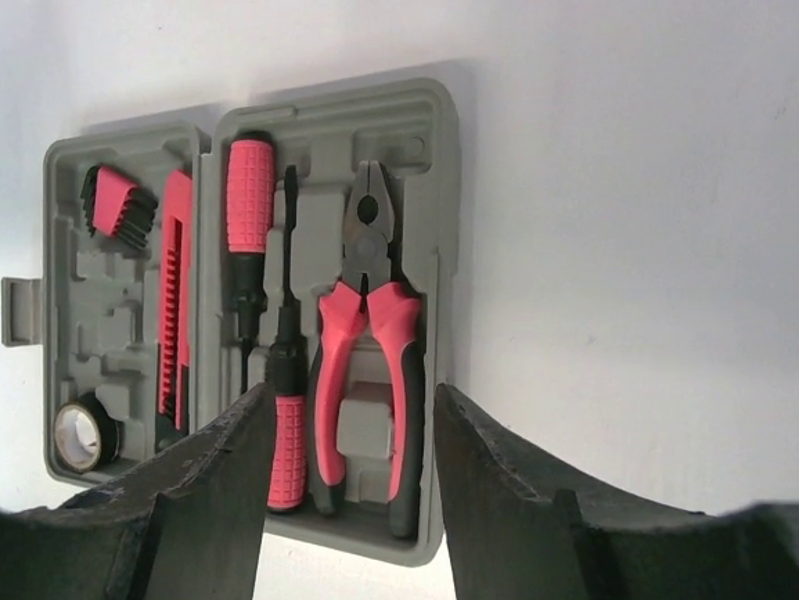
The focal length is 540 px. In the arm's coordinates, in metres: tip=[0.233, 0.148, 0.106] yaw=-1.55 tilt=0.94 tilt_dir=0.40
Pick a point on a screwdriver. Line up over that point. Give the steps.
Screwdriver: pixel (249, 176)
Where the gripper would land: (440, 366)
Error right in the image ≈ -0.094 m
Error up in the image ≈ 0.086 m
Image right, in the arm's axes = (cos(yaw), sin(yaw)) = (cos(-1.55), sin(-1.55)) = (0.021, -1.000)
Image up, in the arm's axes = (-sin(yaw), cos(yaw)) = (1.000, 0.021)
Move = error right * image right + error up * image up = -0.094 * (0.021, -1.000) + 0.086 * (1.000, 0.021) = (0.084, 0.096) m
Goal = tip + move = (0.233, 0.148) + (0.084, 0.096) = (0.317, 0.244) m
Length of the move = sqrt(0.084^2 + 0.096^2) = 0.128 m
Lined up before the move (within 0.02 m)? 0.128 >= 0.02, so no
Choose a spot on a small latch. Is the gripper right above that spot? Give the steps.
Small latch: pixel (21, 294)
Where the gripper would land: (440, 366)
Error right in the image ≈ -0.256 m
Error up in the image ≈ 0.031 m
Image right, in the arm's axes = (cos(yaw), sin(yaw)) = (cos(-1.55), sin(-1.55)) = (0.021, -1.000)
Image up, in the arm's axes = (-sin(yaw), cos(yaw)) = (1.000, 0.021)
Move = error right * image right + error up * image up = -0.256 * (0.021, -1.000) + 0.031 * (1.000, 0.021) = (0.026, 0.257) m
Goal = tip + move = (0.233, 0.148) + (0.026, 0.257) = (0.259, 0.405) m
Length of the move = sqrt(0.026^2 + 0.257^2) = 0.258 m
Lined up (within 0.02 m)? 0.258 >= 0.02, so no
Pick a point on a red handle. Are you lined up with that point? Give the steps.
Red handle: pixel (290, 460)
Where the gripper would land: (440, 366)
Error right in the image ≈ -0.072 m
Error up in the image ≈ -0.048 m
Image right, in the arm's axes = (cos(yaw), sin(yaw)) = (cos(-1.55), sin(-1.55)) = (0.021, -1.000)
Image up, in the arm's axes = (-sin(yaw), cos(yaw)) = (1.000, 0.021)
Move = error right * image right + error up * image up = -0.072 * (0.021, -1.000) + (-0.048) * (1.000, 0.021) = (-0.050, 0.071) m
Goal = tip + move = (0.233, 0.148) + (-0.050, 0.071) = (0.183, 0.219) m
Length of the move = sqrt((-0.050)^2 + 0.071^2) = 0.087 m
Lined up (within 0.02 m)? 0.087 >= 0.02, so no
